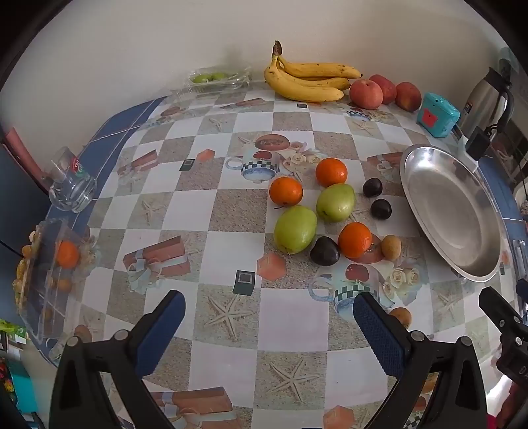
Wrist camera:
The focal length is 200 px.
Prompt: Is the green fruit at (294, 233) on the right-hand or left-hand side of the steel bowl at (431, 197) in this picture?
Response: left

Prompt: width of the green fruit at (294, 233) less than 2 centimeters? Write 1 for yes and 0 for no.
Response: 0

